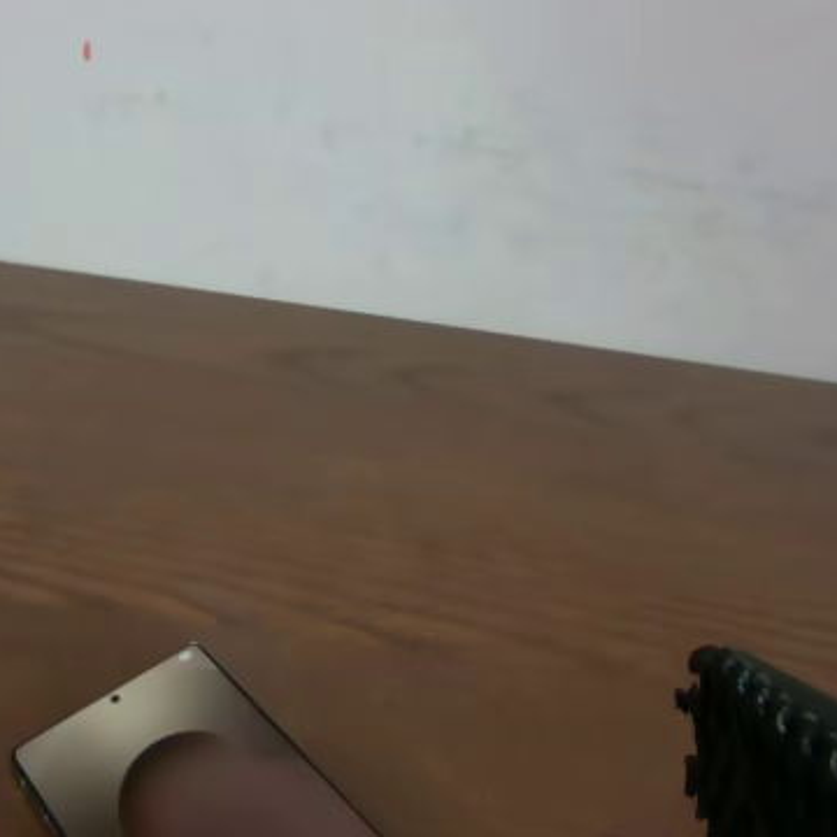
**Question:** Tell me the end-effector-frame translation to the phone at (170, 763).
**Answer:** Left by 5.4 cm, then down by 14.2 cm, then forward by 10.5 cm.

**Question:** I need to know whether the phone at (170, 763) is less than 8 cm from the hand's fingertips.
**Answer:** No.

